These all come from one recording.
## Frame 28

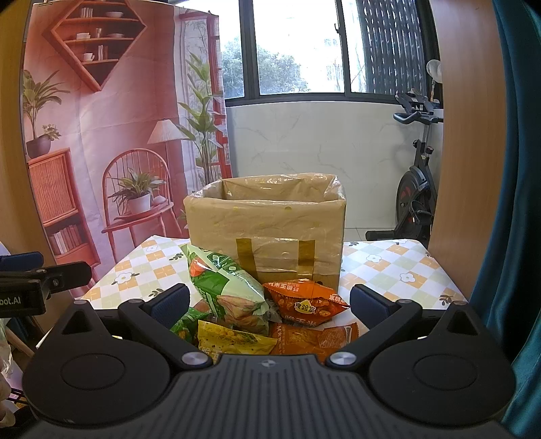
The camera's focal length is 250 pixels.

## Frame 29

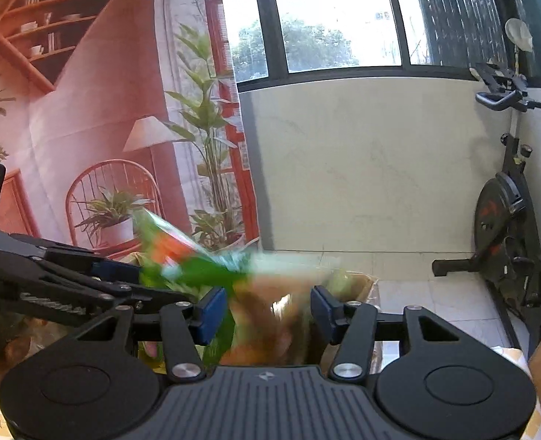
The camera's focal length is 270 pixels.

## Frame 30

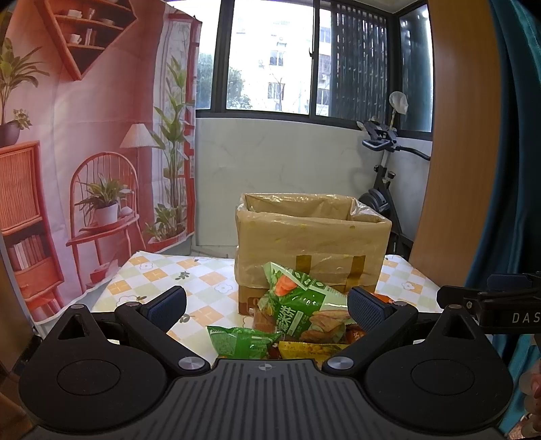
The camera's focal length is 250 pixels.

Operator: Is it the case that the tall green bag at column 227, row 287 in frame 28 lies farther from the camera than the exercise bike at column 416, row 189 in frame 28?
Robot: no
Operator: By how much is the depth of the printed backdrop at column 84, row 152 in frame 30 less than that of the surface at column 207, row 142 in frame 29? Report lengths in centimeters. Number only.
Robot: 36.9
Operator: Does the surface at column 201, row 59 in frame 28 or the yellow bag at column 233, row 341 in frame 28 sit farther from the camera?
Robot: surface at column 201, row 59 in frame 28
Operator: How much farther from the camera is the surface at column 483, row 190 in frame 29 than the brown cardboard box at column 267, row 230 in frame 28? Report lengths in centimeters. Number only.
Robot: 63.9
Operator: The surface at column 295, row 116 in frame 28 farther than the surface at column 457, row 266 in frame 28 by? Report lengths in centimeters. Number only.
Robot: 120.4
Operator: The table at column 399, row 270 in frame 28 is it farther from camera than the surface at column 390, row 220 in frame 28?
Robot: no
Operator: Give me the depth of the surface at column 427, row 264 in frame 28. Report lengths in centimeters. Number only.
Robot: 57.0
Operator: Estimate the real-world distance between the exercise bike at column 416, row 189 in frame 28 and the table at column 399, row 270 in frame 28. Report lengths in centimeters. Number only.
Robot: 100.1
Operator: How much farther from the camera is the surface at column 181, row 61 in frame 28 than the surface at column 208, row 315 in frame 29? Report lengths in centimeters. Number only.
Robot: 109.7
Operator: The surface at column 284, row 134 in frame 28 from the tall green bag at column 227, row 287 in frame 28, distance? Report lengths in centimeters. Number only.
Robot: 160.0
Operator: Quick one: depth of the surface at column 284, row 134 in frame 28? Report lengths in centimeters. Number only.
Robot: 175.6
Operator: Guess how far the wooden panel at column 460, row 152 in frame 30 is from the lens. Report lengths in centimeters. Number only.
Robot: 56.2
